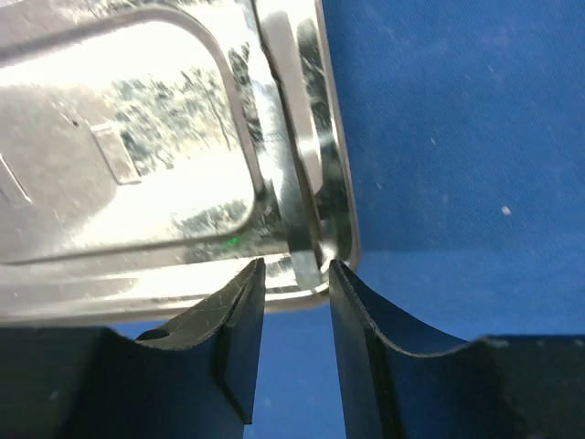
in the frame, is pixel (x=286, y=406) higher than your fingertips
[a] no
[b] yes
a
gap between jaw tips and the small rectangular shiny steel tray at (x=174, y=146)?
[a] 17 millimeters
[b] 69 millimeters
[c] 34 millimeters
b
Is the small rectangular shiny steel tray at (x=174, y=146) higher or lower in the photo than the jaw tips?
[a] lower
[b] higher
b
